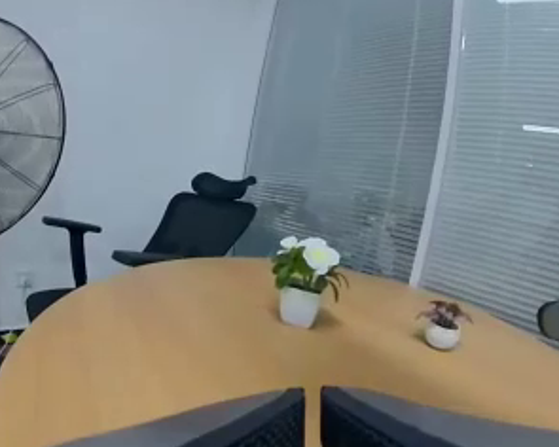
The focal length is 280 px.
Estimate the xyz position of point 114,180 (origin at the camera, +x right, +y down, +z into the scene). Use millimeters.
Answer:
(-849, -228, 1395)

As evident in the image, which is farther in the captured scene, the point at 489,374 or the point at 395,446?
the point at 489,374

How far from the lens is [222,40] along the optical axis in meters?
1.539

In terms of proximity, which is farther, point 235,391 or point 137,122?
point 137,122

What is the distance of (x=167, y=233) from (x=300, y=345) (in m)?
1.136

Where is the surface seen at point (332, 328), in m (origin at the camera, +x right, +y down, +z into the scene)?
(0.091, 0.185, 0.472)

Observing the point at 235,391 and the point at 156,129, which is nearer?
the point at 235,391

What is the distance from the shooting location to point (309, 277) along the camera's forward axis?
1.453 feet

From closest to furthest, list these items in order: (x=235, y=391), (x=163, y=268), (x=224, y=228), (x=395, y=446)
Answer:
1. (x=395, y=446)
2. (x=235, y=391)
3. (x=163, y=268)
4. (x=224, y=228)

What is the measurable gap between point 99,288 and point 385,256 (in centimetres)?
88.7

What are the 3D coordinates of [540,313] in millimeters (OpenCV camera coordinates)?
(166, 55, 133)

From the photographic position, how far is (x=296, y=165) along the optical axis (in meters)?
1.365

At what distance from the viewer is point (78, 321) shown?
0.368 m

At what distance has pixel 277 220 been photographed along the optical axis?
1.441 metres

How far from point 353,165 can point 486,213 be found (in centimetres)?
54.5

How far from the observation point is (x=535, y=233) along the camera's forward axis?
629 mm

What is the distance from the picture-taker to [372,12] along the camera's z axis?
1.084m

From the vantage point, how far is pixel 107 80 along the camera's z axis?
1.302m

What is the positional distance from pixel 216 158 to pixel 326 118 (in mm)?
691

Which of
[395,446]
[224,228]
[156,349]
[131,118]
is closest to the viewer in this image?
[395,446]

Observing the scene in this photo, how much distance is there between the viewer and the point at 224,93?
62.83 inches

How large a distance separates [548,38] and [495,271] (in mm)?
769

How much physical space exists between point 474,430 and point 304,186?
1.288m
